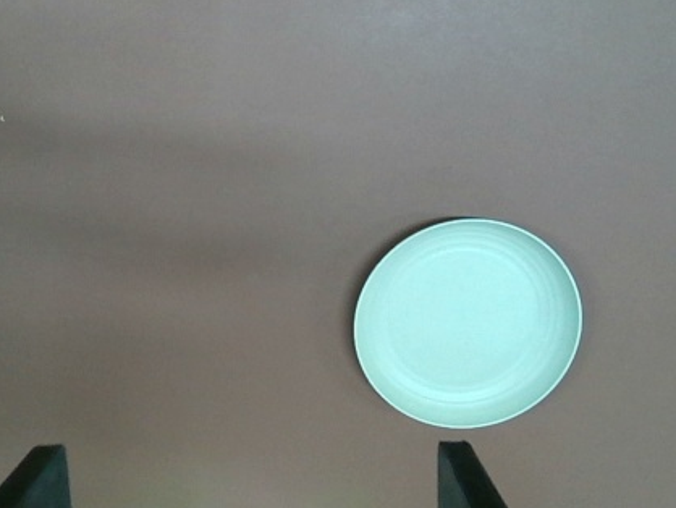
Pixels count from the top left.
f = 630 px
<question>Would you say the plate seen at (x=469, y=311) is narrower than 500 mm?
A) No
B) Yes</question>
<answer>B</answer>
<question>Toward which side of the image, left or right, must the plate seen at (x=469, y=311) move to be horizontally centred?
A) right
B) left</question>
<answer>B</answer>
